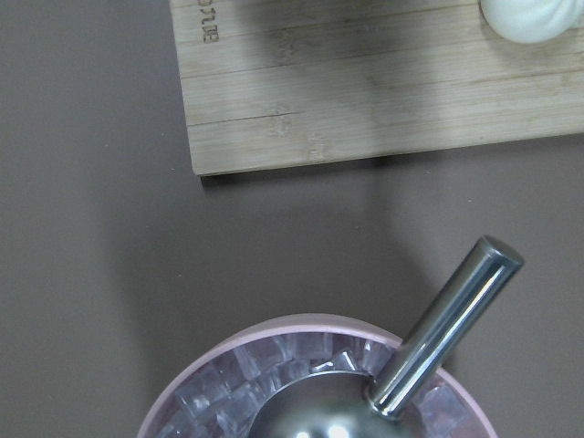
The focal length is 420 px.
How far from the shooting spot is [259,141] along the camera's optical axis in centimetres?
27.8

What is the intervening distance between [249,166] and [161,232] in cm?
8.3

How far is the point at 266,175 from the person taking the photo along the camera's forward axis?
29.6 centimetres

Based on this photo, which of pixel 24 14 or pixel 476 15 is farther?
pixel 24 14

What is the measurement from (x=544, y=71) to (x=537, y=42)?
0.060 feet

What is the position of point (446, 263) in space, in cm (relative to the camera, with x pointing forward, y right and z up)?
(29.5, 10.7, -3.2)

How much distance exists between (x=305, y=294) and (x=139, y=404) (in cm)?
15.4

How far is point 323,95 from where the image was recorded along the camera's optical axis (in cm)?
27.2

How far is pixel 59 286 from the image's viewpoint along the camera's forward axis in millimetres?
315

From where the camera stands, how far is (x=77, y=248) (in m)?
0.31

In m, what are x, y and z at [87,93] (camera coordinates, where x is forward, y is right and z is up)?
(0.298, -0.146, 0.088)

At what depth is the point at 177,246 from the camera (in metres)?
0.31

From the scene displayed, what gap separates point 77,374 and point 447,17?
14.27 inches

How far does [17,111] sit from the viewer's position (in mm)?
303

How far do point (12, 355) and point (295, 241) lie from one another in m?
0.24

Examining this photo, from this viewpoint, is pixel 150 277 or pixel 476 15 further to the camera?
pixel 150 277

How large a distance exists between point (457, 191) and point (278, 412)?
184mm

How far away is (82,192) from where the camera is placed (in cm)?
30.6

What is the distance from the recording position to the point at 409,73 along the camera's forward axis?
26.8cm

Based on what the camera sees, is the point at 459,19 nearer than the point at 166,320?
Yes

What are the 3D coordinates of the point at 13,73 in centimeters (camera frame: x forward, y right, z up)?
(30.0, -20.0, 10.3)
